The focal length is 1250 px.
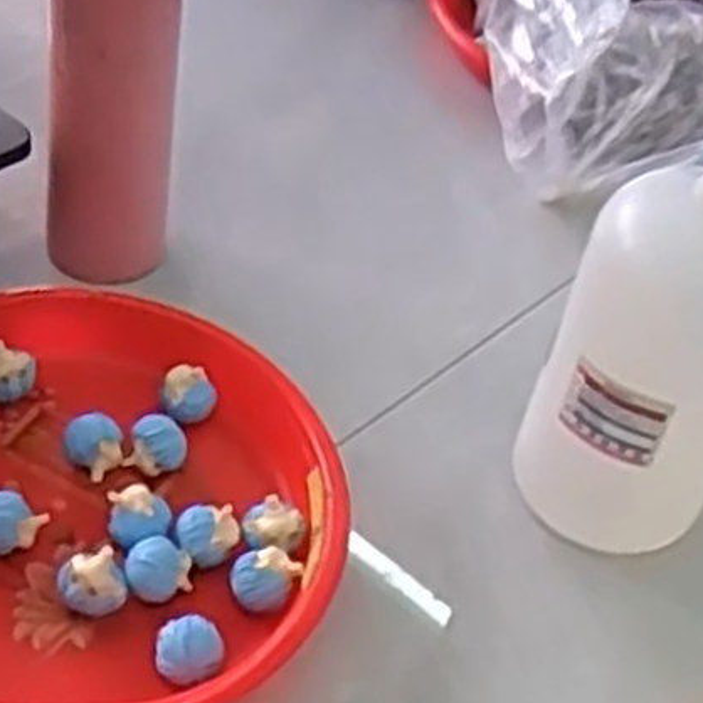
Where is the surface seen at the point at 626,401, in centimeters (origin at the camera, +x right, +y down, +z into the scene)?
(11.4, 2.1, 53.9)

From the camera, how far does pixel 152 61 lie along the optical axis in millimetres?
599

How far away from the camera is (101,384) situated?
621mm

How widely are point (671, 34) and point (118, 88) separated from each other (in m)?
0.40

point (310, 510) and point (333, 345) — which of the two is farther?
point (333, 345)

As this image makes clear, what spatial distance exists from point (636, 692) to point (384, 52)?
20.11 inches

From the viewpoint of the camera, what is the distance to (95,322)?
0.62 m

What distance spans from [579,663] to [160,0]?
1.167 ft

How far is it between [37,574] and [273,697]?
11.7cm

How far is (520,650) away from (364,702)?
80 mm

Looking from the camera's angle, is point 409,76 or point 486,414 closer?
point 486,414

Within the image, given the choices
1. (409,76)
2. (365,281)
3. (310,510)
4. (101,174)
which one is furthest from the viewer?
(409,76)

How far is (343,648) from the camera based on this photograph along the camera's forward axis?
54.1 cm

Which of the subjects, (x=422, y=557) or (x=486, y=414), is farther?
(x=486, y=414)

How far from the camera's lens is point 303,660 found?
0.53 metres

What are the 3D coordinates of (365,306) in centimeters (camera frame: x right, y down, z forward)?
(0.7, -2.5, 70.9)

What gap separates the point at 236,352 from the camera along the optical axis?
615 millimetres

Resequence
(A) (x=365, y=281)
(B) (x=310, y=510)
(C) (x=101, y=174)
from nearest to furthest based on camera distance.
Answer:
(B) (x=310, y=510) → (C) (x=101, y=174) → (A) (x=365, y=281)

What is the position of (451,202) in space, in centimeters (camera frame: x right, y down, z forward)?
(6.1, -9.3, 80.0)

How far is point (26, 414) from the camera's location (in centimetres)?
60.1

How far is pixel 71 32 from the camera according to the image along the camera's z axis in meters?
0.57

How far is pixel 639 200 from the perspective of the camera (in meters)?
0.54

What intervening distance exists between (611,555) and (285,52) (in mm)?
439
